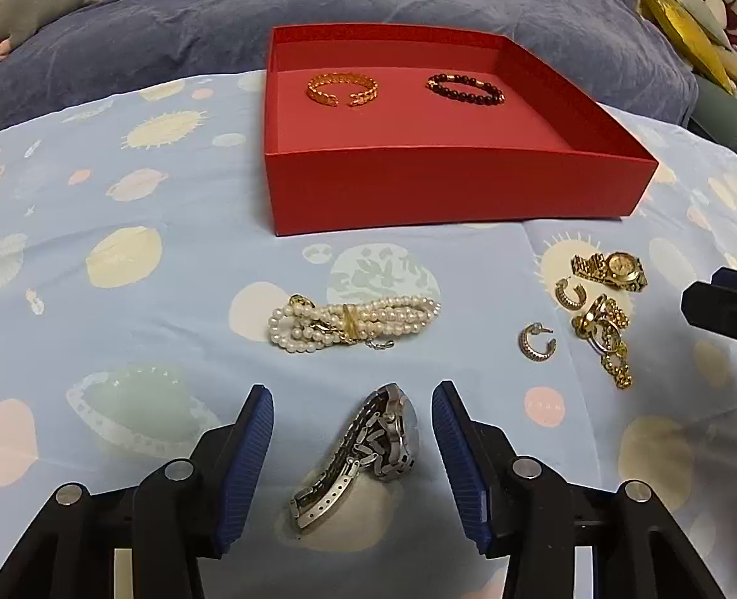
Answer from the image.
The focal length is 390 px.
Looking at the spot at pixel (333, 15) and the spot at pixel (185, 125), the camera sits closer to the spot at pixel (185, 125).
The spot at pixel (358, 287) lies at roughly 0.18 m from the camera.
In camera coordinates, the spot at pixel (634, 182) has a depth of 0.20 m.
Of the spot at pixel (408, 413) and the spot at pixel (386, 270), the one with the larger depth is the spot at pixel (386, 270).
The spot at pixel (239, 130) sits 0.25 m from the camera.
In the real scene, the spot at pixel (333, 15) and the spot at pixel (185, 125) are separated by 0.55 m, point to point.
